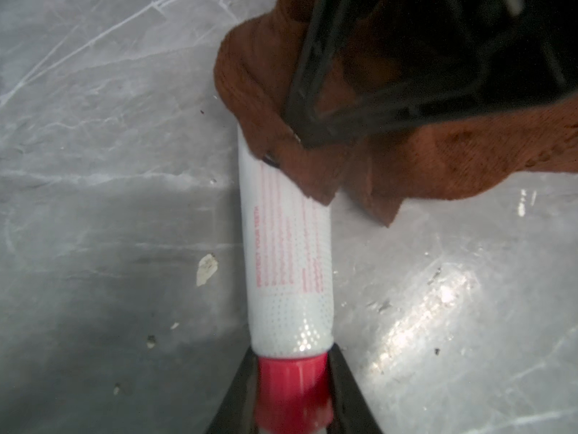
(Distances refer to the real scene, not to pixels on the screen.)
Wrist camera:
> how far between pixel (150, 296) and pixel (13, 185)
Just about 87 millimeters.
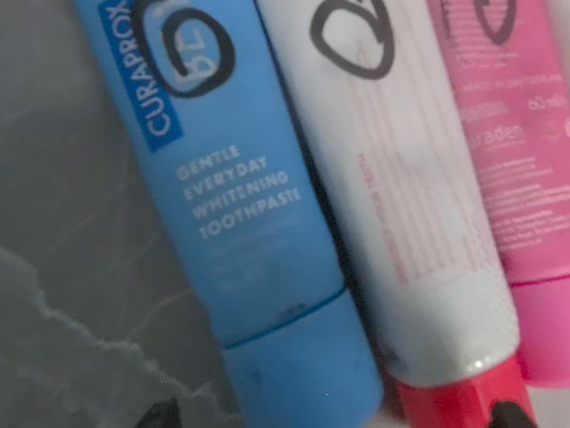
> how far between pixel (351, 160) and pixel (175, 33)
Just about 44 millimeters.
